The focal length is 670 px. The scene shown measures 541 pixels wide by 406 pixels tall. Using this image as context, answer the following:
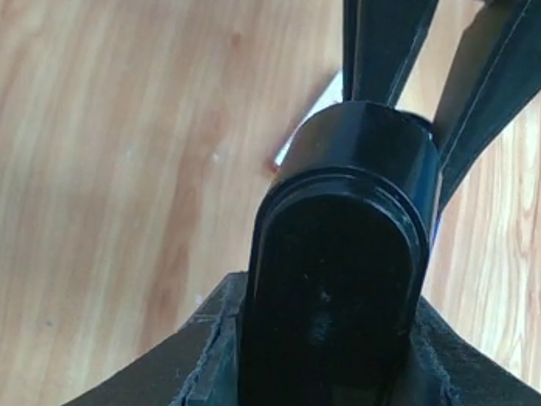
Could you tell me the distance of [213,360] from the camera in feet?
0.321

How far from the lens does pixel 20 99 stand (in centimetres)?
30.8

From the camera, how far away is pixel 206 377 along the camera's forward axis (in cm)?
9.2

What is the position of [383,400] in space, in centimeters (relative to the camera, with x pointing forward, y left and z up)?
(10.8, -1.9, -3.2)

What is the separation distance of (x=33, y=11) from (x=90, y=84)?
4.2 centimetres

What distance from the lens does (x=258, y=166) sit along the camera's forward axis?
33.5 centimetres

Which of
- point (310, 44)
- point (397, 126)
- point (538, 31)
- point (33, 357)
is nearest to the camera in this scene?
point (397, 126)

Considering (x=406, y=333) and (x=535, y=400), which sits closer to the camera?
(x=535, y=400)

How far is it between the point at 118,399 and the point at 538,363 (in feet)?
1.079

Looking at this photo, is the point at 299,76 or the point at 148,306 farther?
the point at 299,76

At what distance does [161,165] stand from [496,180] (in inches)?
7.47

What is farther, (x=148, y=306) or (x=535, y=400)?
(x=148, y=306)

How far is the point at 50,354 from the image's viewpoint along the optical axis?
0.944 feet

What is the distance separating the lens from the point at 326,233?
9.1 centimetres

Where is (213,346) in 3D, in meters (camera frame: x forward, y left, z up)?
(0.102, 0.009, -0.022)

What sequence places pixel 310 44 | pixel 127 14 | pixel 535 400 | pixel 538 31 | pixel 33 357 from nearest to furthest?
pixel 535 400 < pixel 538 31 < pixel 33 357 < pixel 127 14 < pixel 310 44

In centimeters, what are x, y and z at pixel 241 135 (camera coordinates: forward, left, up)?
(33.6, 1.4, 3.3)

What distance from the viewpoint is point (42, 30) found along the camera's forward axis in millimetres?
318

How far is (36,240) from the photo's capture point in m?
0.296

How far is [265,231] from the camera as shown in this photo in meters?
0.095

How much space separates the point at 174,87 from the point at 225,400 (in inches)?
9.82

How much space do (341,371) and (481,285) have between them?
27.6 cm
